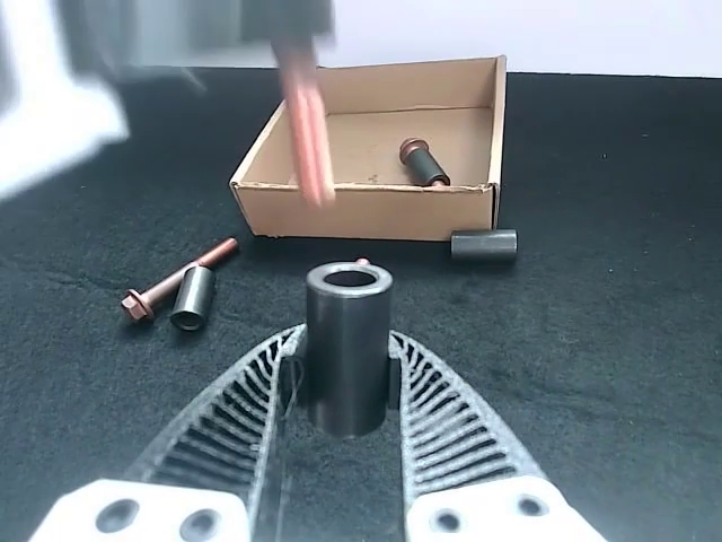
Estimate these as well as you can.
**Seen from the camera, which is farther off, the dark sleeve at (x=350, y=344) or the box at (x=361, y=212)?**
box

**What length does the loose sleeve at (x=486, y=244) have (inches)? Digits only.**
1.4

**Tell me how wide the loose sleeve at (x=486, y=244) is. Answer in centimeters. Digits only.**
1.6

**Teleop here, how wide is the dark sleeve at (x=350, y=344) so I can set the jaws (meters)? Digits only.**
0.019

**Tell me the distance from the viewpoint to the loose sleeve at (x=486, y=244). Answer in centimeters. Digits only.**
27.3

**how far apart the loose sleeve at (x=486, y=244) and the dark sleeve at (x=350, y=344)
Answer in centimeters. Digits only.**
17.4

